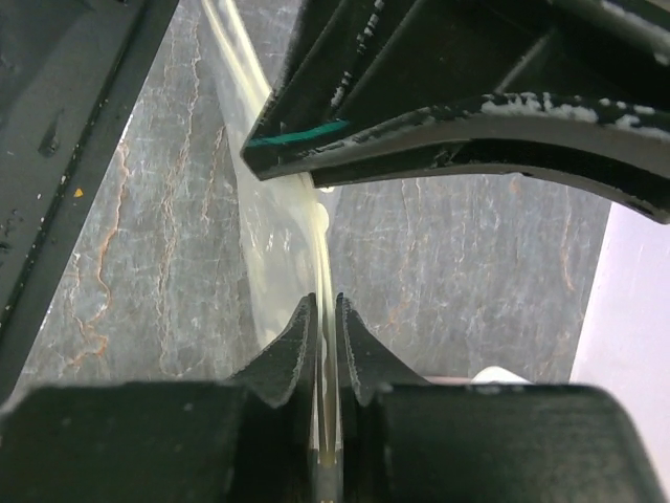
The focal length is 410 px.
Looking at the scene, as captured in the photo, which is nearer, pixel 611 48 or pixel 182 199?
pixel 611 48

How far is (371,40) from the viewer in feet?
0.34

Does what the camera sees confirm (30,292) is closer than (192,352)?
Yes

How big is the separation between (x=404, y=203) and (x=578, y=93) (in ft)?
1.19

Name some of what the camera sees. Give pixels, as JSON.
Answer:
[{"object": "zipper", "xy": [327, 262]}, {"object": "strip", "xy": [327, 299]}]

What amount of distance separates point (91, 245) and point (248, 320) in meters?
0.13

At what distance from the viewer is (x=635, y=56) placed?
6.6 cm

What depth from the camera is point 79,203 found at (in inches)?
11.08

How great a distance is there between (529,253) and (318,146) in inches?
21.04

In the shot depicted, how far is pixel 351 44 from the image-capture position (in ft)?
0.35

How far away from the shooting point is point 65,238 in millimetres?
278

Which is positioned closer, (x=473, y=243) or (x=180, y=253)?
(x=180, y=253)

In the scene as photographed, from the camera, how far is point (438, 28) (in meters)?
0.09

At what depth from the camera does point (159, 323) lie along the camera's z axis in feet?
1.03

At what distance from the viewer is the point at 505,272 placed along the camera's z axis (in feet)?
1.77

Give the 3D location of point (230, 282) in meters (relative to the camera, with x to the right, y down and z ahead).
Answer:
(-0.085, 0.025, 0.341)

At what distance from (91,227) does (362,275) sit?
241mm

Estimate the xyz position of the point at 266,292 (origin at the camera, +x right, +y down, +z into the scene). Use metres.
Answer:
(-0.058, 0.035, 0.358)
